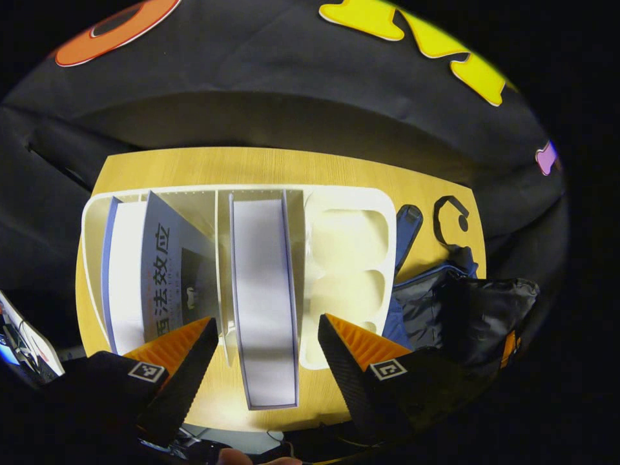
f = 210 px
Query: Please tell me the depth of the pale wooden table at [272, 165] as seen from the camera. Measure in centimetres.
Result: Looks like 36.1 cm.
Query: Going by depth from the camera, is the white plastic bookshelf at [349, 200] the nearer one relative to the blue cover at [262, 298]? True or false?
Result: False
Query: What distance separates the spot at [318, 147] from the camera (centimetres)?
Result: 38.1 cm, roughly.
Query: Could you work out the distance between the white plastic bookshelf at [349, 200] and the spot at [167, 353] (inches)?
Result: ~7.4 in
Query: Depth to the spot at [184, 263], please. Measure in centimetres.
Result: Close to 14.5 cm.
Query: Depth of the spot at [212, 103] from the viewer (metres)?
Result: Close to 0.235 m.
